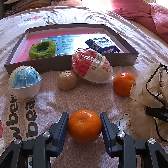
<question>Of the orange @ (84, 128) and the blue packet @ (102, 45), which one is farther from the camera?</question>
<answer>the blue packet</answer>
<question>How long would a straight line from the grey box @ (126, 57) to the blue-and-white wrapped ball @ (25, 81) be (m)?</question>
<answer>approximately 0.208 meters</answer>
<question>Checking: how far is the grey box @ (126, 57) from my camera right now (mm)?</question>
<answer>approximately 214 millimeters</answer>
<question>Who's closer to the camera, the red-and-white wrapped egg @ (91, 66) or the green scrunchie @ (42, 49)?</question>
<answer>the red-and-white wrapped egg</answer>
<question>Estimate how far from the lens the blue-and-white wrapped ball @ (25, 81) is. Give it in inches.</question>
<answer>approximately 4.2 inches</answer>
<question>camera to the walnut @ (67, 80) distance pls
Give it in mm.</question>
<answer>approximately 148 millimeters</answer>
